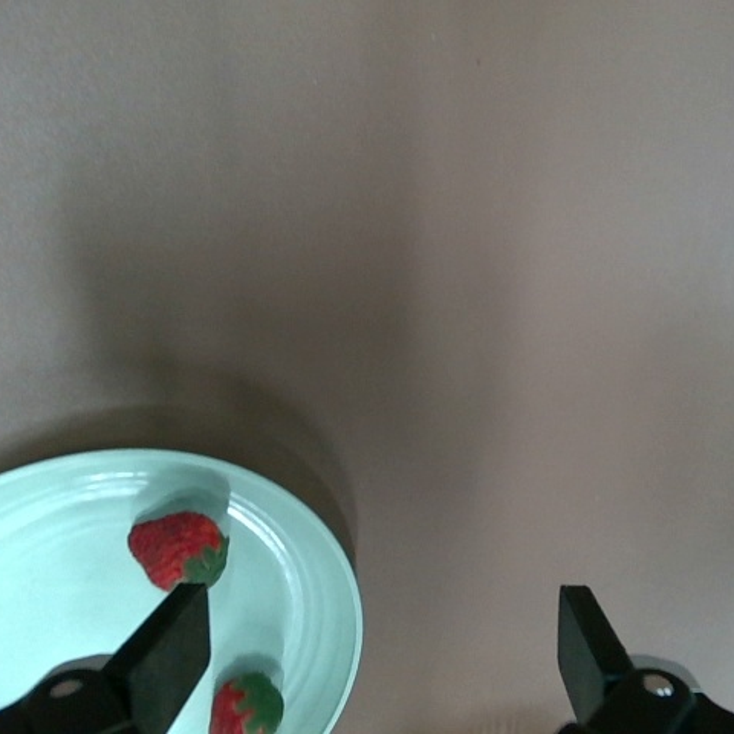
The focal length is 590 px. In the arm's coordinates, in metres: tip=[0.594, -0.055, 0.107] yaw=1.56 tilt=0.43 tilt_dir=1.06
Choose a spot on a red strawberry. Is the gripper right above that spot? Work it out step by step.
Red strawberry: at (179, 546)
Where the gripper would land: (303, 445)
Error right in the image ≈ -0.056 m
Error up in the image ≈ -0.022 m
Image right, in the arm's axes = (cos(yaw), sin(yaw)) = (cos(1.56), sin(1.56)) = (0.011, 1.000)
Image up, in the arm's axes = (-sin(yaw), cos(yaw)) = (-1.000, 0.011)
Move = error right × image right + error up × image up = -0.056 × (0.011, 1.000) + (-0.022) × (-1.000, 0.011) = (0.021, -0.056) m
Target = tip + move = (0.594, -0.055) + (0.021, -0.056) = (0.615, -0.111) m
Distance to move = √(0.021² + (-0.056)²) = 0.060 m
Lined up (within 0.02 m)? 0.060 ≥ 0.02, so no
